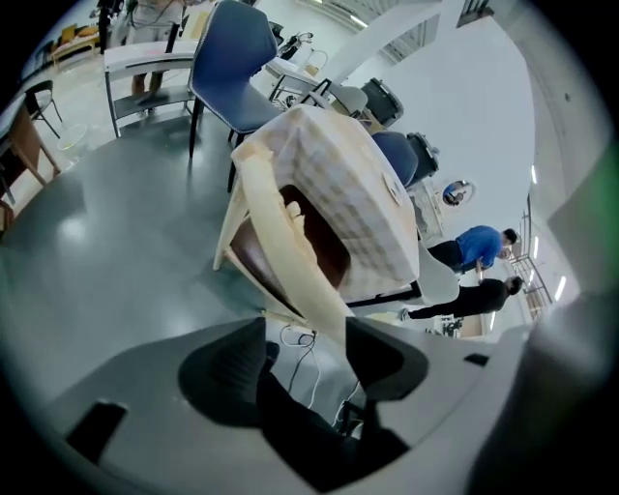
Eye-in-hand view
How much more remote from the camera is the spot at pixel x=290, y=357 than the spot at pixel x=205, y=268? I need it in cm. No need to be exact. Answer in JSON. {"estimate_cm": 12}
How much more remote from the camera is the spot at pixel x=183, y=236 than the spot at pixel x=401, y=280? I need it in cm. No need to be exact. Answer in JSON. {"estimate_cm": 14}
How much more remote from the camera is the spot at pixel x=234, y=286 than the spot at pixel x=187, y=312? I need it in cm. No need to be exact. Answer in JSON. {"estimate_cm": 16}
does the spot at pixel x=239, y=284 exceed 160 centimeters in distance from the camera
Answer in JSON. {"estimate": false}
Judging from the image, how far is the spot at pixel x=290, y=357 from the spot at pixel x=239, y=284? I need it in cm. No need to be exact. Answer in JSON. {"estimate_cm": 51}
